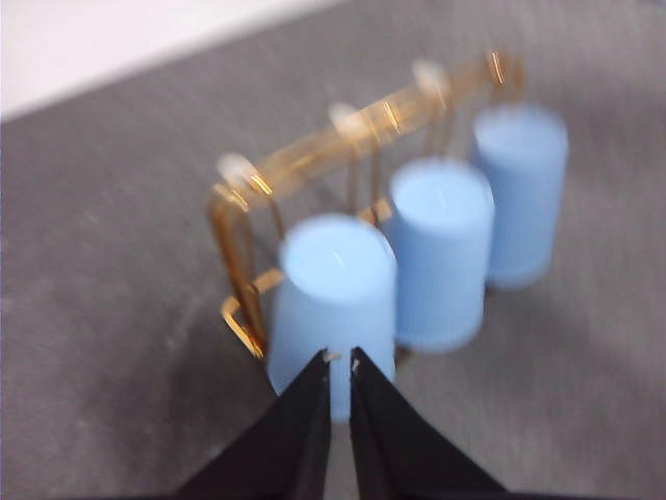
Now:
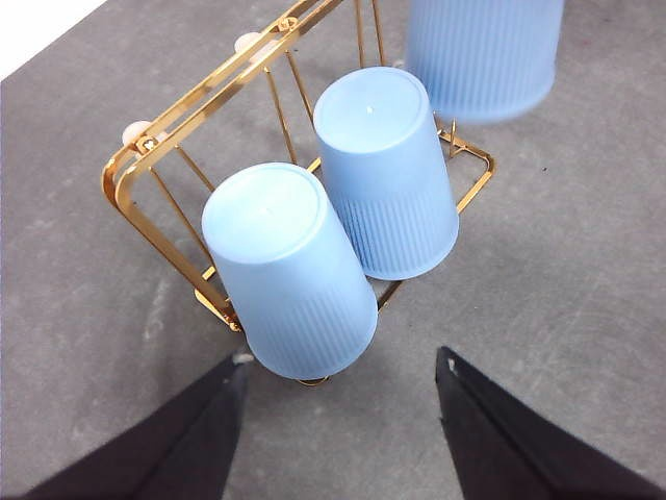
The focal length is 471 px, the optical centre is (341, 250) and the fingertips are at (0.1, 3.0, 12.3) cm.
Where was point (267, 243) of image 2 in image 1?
[337, 286]
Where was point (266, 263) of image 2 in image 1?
[332, 302]
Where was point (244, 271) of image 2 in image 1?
[312, 305]
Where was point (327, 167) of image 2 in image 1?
[393, 234]
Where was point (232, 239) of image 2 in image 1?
[309, 275]
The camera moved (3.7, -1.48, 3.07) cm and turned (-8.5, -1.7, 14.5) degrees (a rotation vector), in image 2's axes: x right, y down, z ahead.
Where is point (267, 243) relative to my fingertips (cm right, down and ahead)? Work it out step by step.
Same point in image 1: (337, 286)
Lens distortion: small
With the camera's turn undone = (337, 286) rotated by (8.5, 1.7, -14.5) degrees = (351, 215)
Disparity in x = 351 - 267 = 84 px
Pixels from centre = 351 - 341 = 10 px
Depth = (focal length · move right - pixels from centre · move ahead) / disparity = (471 · 3.7 - 10 · 3.07) / 84 = (1742.7 - 30.7) / 84 = 1712 / 84 = 20.4 cm
Right of the camera = (x - centre x) · depth / focal length = (267 - 341) · 20.4 / 471 = -3.2 cm
Down from the camera = (y - centre y) · depth / focal length = (243 - 250) · 20.4 / 471 = -0.3 cm
From the fingertips = (right, down, depth) - fingertips = (-3.2, -0.3, 20.4) - (0.1, 3.0, 12.3) = (-3.3, -3.3, 8.1) cm
Between the fingers? no
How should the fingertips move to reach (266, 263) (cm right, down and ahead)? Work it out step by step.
Same point in image 1: (332, 302)
Lens distortion: small
With the camera's turn undone = (332, 302) rotated by (8.5, 1.7, -14.5) degrees = (350, 231)
Disparity in x = 350 - 266 = 84 px
Pixels from centre = 350 - 341 = 9 px
Depth = (focal length · move right - pixels from centre · move ahead) / disparity = (471 · 3.7 - 9 · 3.07) / 84 = (1742.7 - 27.63) / 84 = 1715.07 / 84 = 20.4 cm
Right of the camera = (x - centre x) · depth / focal length = (266 - 341) · 20.4 / 471 = -3.2 cm
Down from the camera = (y - centre y) · depth / focal length = (263 - 250) · 20.4 / 471 = 0.6 cm
From the fingertips = (right, down, depth) - fingertips = (-3.2, 0.6, 20.4) - (0.1, 3.0, 12.3) = (-3.3, -2.4, 8.1) cm
Between the fingers? no
